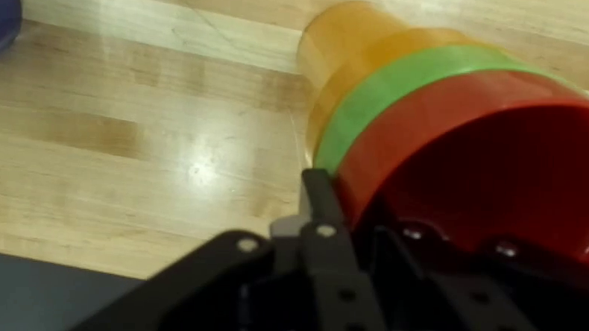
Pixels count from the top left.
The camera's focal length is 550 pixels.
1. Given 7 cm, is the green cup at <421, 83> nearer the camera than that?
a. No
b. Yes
a.
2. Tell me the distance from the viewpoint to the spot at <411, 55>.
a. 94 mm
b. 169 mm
b.
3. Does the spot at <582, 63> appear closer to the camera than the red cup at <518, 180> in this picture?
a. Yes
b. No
b.
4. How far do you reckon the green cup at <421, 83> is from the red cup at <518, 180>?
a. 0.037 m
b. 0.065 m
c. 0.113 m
b.
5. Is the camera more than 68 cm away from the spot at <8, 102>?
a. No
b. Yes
a.
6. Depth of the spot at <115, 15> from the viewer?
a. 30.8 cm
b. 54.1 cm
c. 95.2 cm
a.
